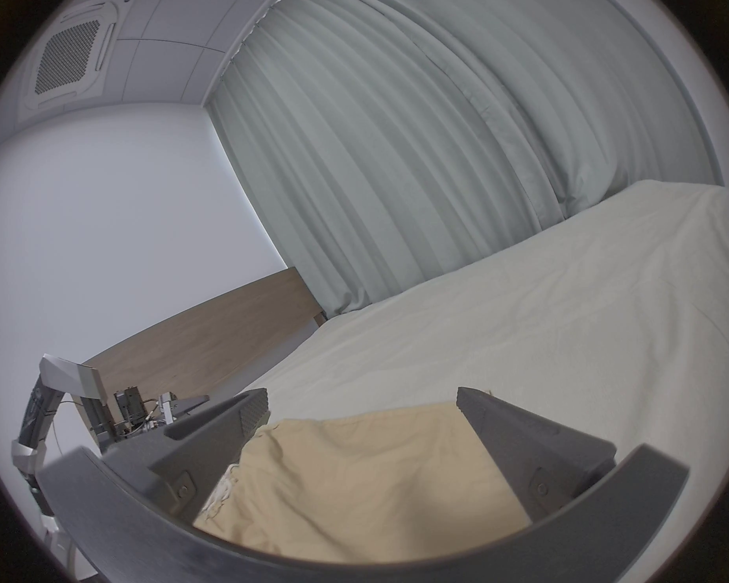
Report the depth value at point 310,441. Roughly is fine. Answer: 11 in
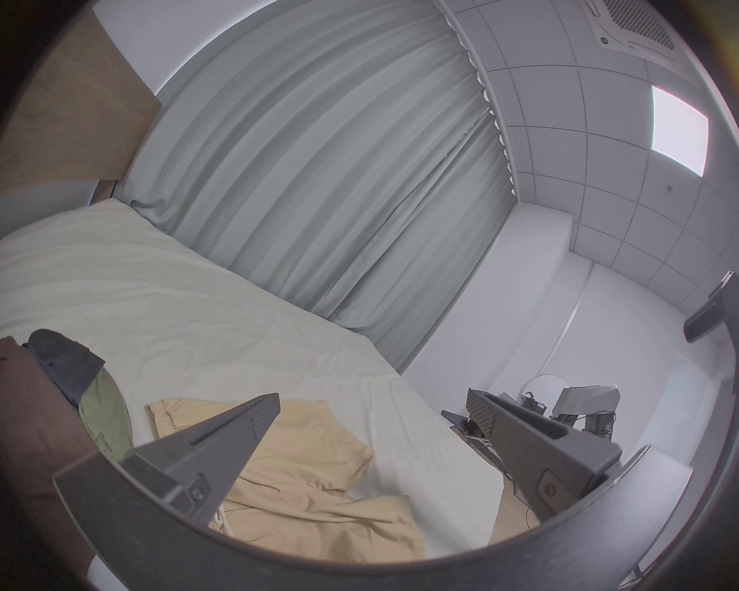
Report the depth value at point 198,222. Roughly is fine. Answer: 31 in
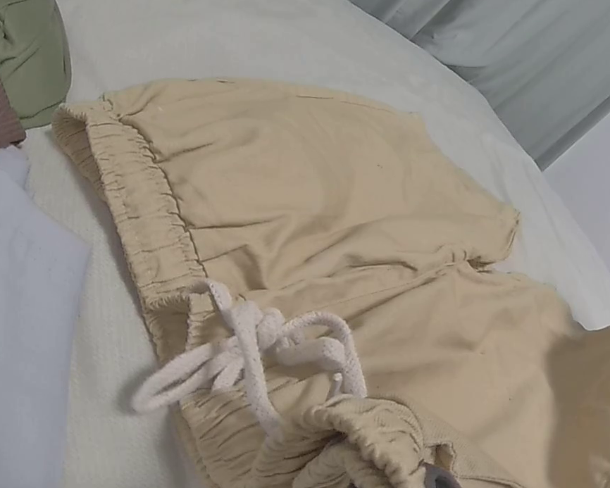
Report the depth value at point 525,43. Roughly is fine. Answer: 50 in
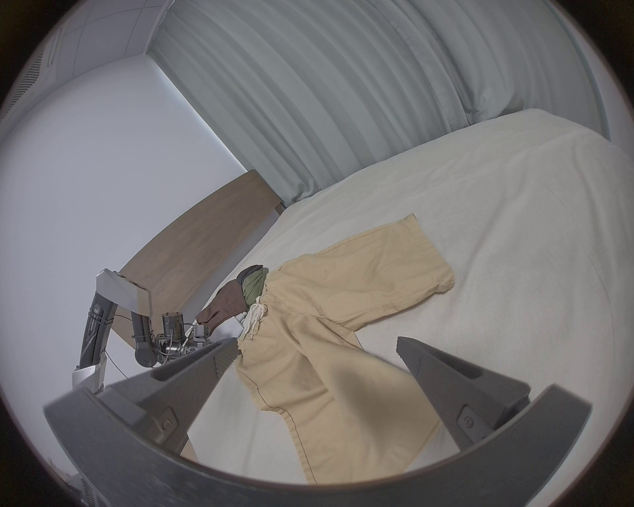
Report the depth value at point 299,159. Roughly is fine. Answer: 48 in
